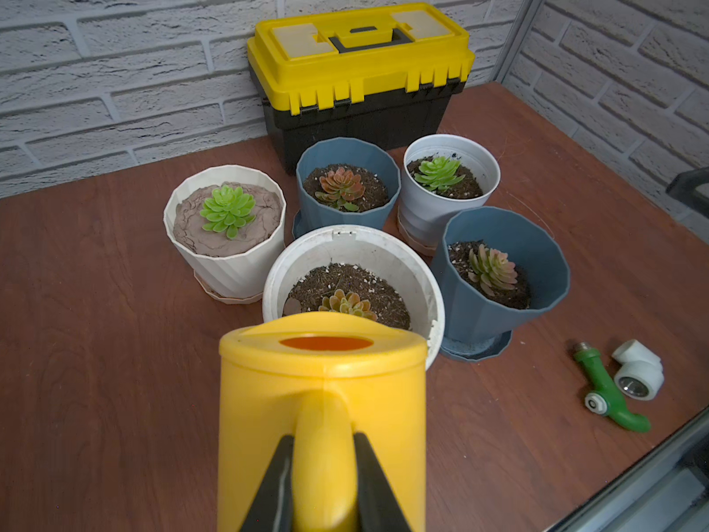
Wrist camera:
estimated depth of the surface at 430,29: 54 cm
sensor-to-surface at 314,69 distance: 44 cm
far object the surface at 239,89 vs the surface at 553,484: The surface at 239,89
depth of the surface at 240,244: 34 cm
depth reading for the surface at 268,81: 45 cm
